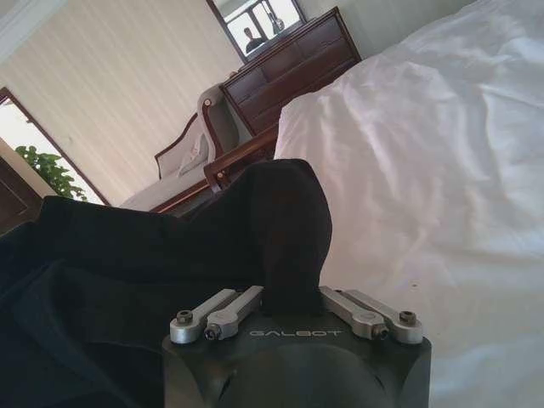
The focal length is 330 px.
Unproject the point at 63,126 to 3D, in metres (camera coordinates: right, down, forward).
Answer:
(-2.304, -0.912, 3.717)

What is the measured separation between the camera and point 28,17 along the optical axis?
127.18 inches

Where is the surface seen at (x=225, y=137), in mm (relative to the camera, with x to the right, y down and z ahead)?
(-397, -652, 3109)

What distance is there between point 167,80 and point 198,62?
379 mm

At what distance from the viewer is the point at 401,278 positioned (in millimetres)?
352

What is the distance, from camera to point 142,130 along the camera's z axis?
12.086ft

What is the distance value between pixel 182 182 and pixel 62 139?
5.819 ft

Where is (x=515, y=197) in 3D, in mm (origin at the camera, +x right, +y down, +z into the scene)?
(268, -10, 359)

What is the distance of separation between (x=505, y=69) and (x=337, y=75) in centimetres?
238.6

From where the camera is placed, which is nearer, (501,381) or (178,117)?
(501,381)

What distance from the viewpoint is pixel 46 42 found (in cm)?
333.1

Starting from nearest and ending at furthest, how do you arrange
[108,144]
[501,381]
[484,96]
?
1. [501,381]
2. [484,96]
3. [108,144]

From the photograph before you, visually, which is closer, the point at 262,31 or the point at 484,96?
the point at 484,96

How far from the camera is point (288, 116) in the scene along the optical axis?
1.312 m

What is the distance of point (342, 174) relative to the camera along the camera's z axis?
2.039 ft

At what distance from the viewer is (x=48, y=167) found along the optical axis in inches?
190.82

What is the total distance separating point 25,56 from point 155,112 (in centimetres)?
139.7

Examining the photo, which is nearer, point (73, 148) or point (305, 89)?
point (305, 89)

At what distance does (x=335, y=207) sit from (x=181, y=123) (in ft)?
11.128

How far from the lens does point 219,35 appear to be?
10.511 feet

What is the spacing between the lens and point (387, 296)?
1.117 ft

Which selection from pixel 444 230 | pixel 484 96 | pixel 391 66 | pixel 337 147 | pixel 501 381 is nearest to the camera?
pixel 501 381

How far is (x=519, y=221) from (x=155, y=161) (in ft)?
12.466
